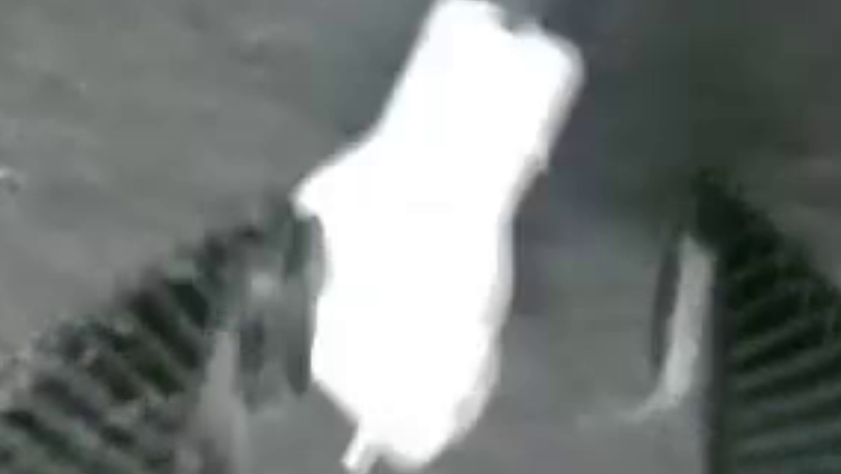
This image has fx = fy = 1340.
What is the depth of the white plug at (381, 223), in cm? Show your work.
Physical size ≈ 1.9 cm
Edges: (298, 200), (509, 260)
Apparent size = √((509 - 298)² + (260 - 200)²) = 219 px
Distance = focal length · physical size / apparent size = 1340 · 1.9 / 219 = 11.6 cm
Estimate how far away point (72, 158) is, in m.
0.124
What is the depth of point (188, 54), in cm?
11.3
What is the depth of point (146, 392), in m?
0.100
